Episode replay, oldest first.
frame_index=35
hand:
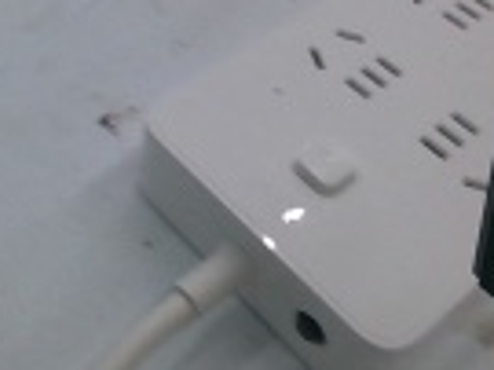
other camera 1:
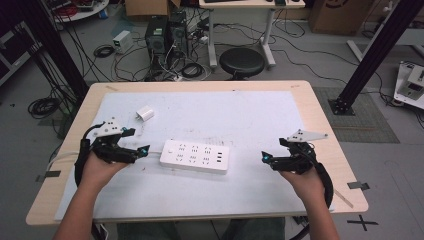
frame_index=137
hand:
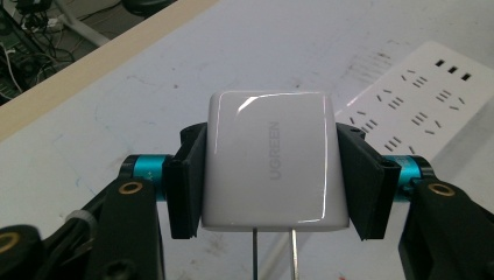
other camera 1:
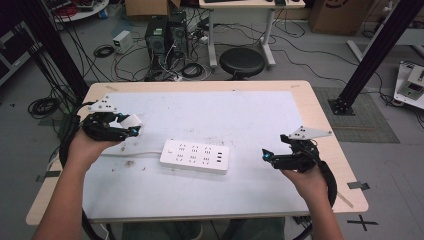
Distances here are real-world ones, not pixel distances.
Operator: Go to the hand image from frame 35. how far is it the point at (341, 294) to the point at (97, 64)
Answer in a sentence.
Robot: The direct distance between the point at (341, 294) and the point at (97, 64) works out to 117 millimeters.
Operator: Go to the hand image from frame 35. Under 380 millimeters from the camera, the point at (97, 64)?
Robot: yep
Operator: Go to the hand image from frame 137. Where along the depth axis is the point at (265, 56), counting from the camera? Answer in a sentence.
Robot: From where the picture was taken, the point at (265, 56) is about 337 millimeters away.
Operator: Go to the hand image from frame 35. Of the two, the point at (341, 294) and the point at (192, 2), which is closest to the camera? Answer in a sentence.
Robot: Of the two, the point at (341, 294) and the point at (192, 2), the one nearest the camera is the point at (341, 294).
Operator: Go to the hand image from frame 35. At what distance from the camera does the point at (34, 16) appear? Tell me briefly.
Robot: The depth of the point at (34, 16) is 263 millimeters.
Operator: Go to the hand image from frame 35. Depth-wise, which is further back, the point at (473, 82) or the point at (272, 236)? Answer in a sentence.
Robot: Comparing the point at (272, 236) and the point at (473, 82), the more distant object is the point at (473, 82).
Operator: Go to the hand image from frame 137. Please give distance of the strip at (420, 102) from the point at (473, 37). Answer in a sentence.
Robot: As the crow flies, the strip at (420, 102) to the point at (473, 37) is 188 millimeters.
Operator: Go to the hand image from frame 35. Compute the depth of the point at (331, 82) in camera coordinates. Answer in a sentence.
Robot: Along the camera's viewing axis, the point at (331, 82) is 221 millimeters out.
